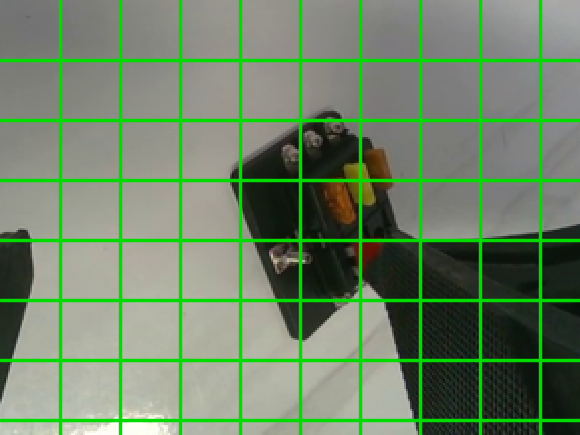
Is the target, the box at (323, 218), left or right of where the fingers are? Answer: Pretty sure it's right.
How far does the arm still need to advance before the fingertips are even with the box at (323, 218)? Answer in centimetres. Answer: 6.6 cm.
